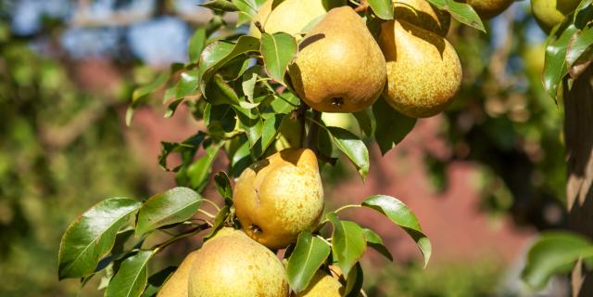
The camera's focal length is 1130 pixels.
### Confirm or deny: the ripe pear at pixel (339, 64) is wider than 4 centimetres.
Yep.

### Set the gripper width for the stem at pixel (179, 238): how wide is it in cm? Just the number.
0.3

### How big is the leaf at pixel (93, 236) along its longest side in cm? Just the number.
8.2

